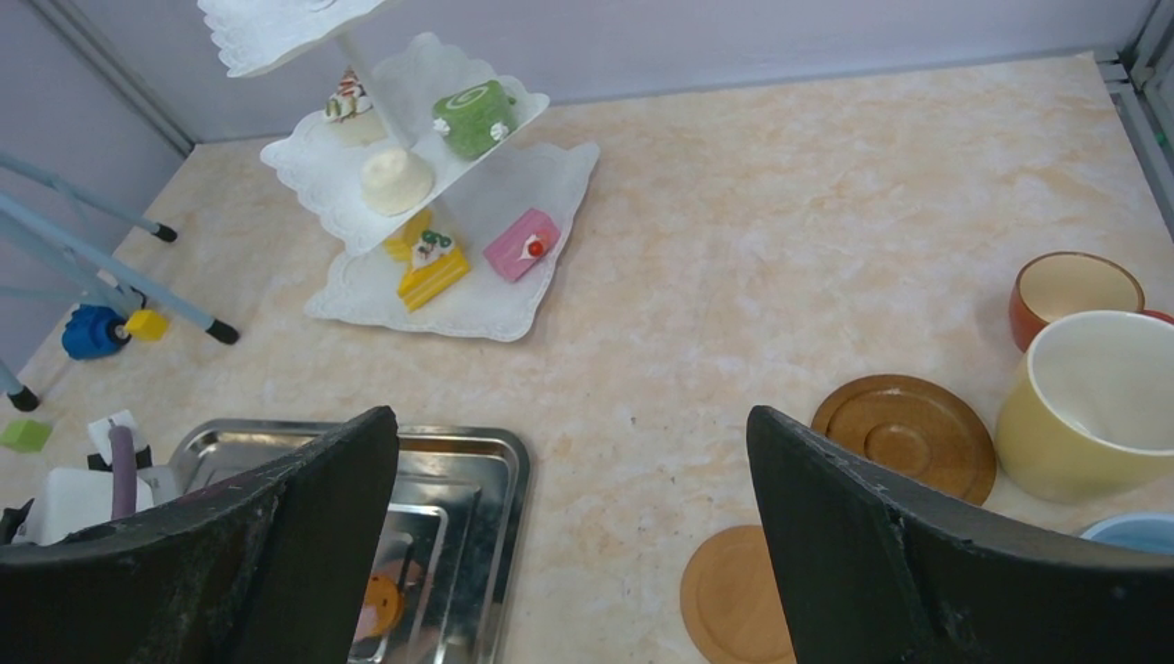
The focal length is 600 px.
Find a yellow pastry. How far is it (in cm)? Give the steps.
Location: (438, 269)
Edge pixels: (400, 284), (455, 245)
Size in pixels = sqrt((455 - 400)**2 + (284 - 245)**2) = 67 px
Real size ~ 6.3 cm
Depth = focal length * real size / size in pixels = 600 * 6.3 / 67 = 56.4 cm
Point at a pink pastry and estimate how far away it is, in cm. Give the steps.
Location: (528, 241)
Edge pixels: (495, 270), (550, 220)
Size in pixels = sqrt((550 - 495)**2 + (270 - 220)**2) = 74 px
Real size ~ 6.8 cm
Depth = focal length * real size / size in pixels = 600 * 6.8 / 74 = 55.1 cm
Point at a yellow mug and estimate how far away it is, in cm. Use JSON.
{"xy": [1090, 457], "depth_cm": 29.7}
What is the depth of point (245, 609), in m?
0.080
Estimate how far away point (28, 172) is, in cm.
58.4
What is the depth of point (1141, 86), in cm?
54.2
